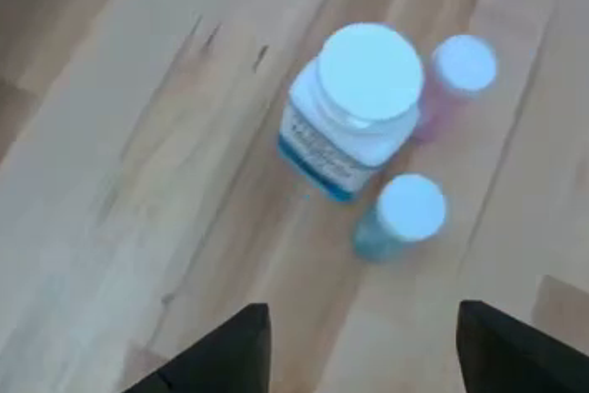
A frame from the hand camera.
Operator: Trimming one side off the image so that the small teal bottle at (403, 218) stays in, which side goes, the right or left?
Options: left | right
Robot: left
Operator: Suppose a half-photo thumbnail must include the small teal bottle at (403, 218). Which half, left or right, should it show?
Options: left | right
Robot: right
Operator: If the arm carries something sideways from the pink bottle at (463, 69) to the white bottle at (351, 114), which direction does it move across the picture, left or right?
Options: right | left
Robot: left
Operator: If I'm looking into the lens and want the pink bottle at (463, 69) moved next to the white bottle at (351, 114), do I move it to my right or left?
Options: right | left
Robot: right
